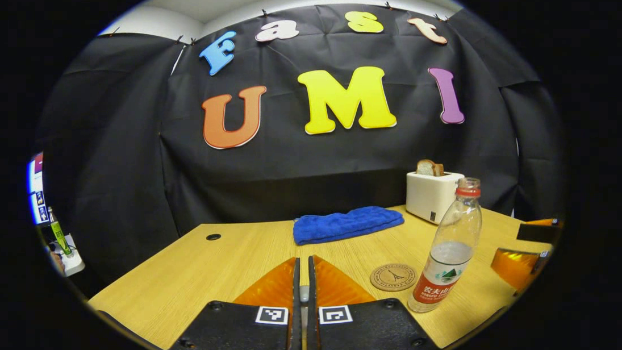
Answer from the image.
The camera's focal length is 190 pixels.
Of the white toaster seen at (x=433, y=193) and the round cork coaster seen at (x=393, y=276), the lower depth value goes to the round cork coaster.
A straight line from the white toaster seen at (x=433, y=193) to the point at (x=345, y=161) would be 31.7 centimeters long.
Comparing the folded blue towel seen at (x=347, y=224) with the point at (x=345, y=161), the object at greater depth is the point at (x=345, y=161).
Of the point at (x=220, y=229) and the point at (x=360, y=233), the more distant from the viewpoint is the point at (x=220, y=229).
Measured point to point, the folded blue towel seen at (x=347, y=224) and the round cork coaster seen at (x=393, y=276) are 25.1 centimeters apart.
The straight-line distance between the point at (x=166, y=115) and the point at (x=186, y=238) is 69.5 centimeters.
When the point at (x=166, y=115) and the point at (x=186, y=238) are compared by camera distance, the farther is the point at (x=166, y=115).
